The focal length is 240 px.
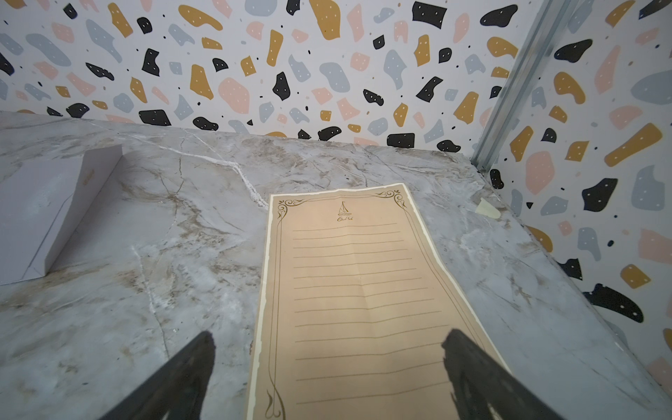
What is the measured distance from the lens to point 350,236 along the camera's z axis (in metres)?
0.275

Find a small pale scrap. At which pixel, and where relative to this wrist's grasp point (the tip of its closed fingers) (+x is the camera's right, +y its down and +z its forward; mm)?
(487, 209), offset (224, -48, 241)

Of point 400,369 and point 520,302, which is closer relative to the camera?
point 400,369

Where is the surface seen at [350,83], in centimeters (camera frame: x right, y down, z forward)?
(3.6, -21.0, 42.7)

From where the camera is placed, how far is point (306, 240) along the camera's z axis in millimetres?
265

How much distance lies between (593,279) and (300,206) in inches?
14.50

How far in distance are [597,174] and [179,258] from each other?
1.612ft

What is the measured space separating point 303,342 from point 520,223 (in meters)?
0.318

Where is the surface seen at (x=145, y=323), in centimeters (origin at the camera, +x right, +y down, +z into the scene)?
(-14.5, 8.6, 18.6)

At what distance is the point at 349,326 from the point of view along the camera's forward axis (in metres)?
0.196

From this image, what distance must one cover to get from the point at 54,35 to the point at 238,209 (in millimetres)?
458

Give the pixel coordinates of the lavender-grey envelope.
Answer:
[39, 214]

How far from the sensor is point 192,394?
8.1cm

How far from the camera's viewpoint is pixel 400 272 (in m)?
0.242

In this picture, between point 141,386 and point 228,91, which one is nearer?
point 141,386

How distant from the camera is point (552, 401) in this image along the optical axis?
6.62 inches

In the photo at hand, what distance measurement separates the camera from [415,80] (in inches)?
16.51

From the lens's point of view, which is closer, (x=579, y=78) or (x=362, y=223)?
(x=362, y=223)

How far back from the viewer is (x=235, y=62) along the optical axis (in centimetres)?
41.5

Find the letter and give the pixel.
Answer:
[356,284]
